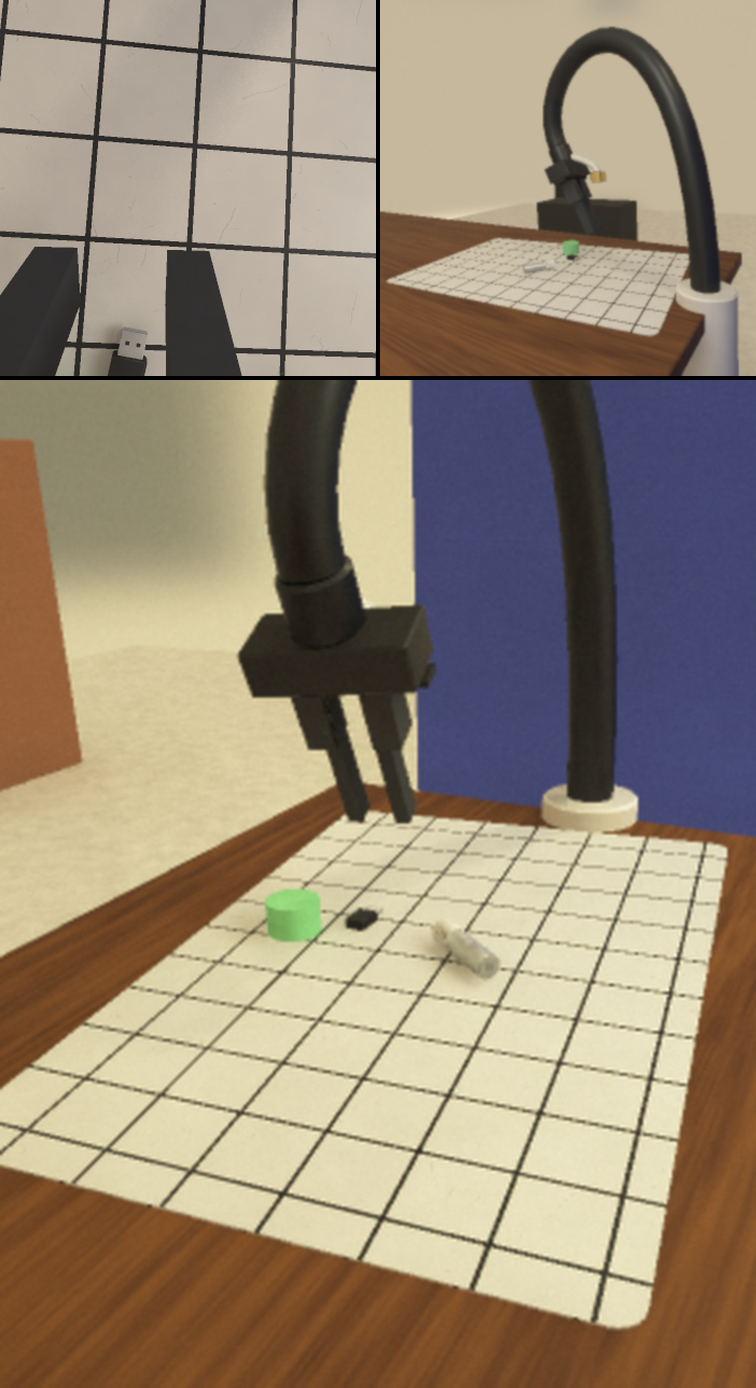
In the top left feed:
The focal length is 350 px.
Question: How much is the distance from point (222,61) to the USB stick at pixel (130,358)? No need to be exact. Spell it out.
Answer: six inches

Question: Distance of point (308,44) from the lens? No need to be exact. Spell it out.
Answer: eight inches

Question: The USB stick at pixel (130,358) — depth? No need to be exact. Spell it out.
Answer: six inches

Question: What's the camera's distance to point (92,56)? No need to be exact. Spell it out.
Answer: seven inches

Question: Need depth of point (233,202) from the camera. No need to be exact. Spell it out.
Answer: seven inches

Question: Give me the range from the camera to point (222,61). No need to be exact. Spell it out.
Answer: seven inches

Question: What's the depth of point (102,94) in this frame? No need to be exact. Spell it out.
Answer: seven inches

Question: How far does point (308,44) sit from point (92,56)? No need to be exact. Spell it out.
Answer: five inches

